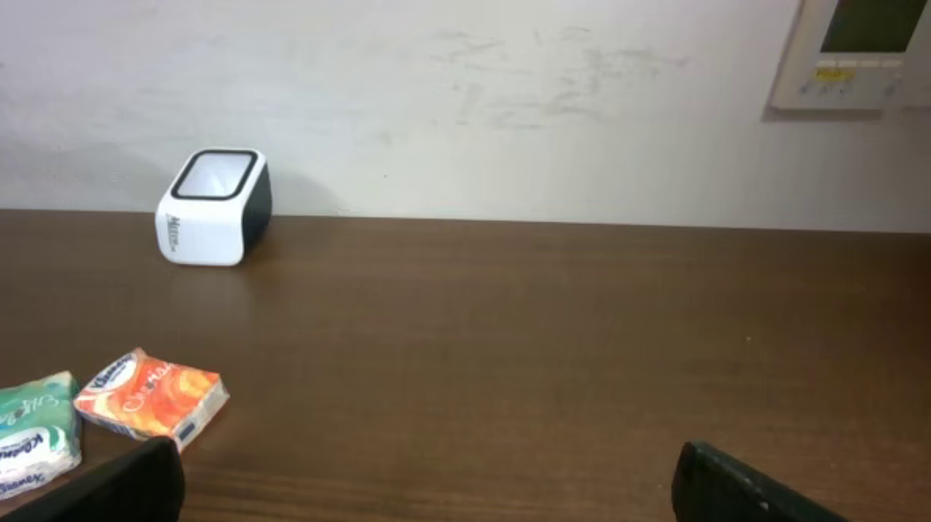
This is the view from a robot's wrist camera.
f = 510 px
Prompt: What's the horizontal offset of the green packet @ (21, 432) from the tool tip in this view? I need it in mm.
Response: Left 230 millimetres

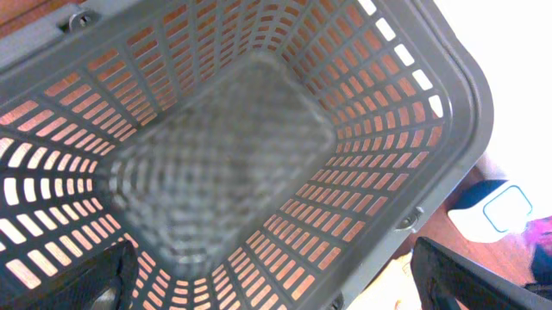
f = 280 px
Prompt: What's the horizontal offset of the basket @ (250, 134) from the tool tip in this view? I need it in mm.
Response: Left 44 millimetres

